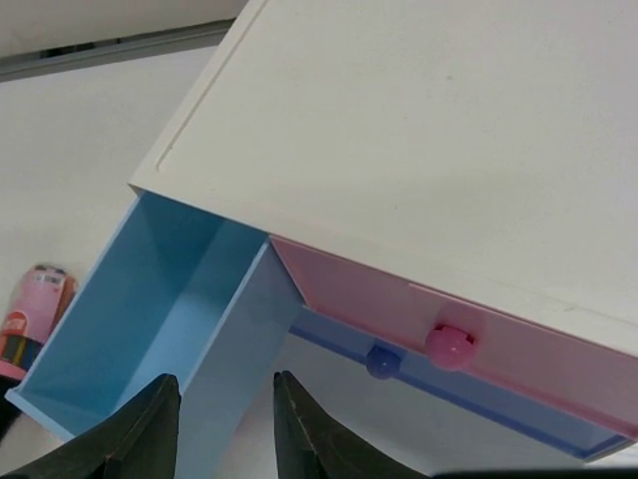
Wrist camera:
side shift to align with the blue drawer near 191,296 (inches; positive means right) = -1
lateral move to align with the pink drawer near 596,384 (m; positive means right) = +0.13
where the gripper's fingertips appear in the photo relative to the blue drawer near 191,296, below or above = below
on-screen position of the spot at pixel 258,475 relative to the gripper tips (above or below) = below
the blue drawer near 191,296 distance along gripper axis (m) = 0.12
